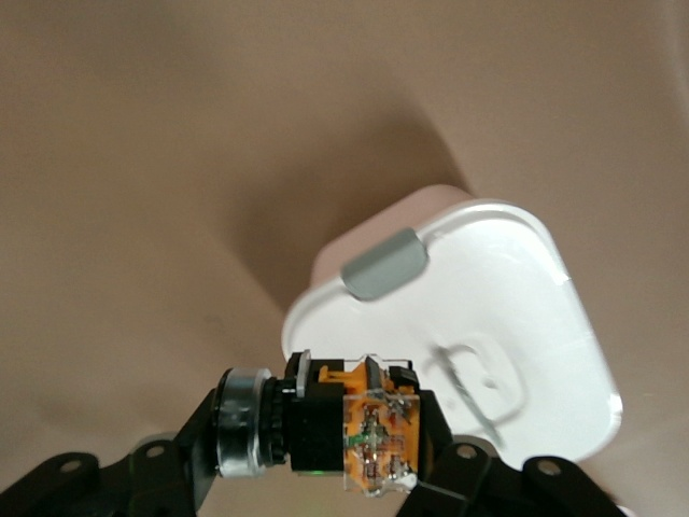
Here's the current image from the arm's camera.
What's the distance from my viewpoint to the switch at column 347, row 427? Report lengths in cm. 12.8
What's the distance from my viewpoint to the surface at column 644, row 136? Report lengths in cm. 44.0
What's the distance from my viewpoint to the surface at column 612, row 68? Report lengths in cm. 40.6
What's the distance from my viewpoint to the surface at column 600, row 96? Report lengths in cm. 41.8
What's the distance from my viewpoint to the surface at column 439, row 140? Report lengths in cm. 42.8
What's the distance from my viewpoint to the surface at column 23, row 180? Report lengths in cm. 41.7
